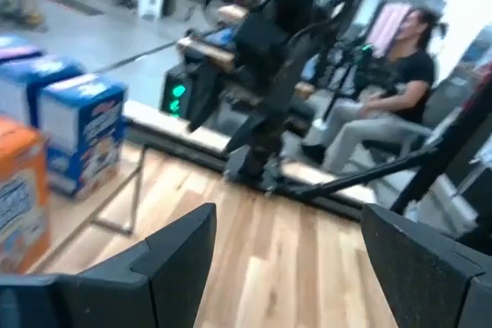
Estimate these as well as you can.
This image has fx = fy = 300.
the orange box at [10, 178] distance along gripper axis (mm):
88
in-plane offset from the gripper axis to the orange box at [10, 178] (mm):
left by 186, then down by 21
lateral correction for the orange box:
left
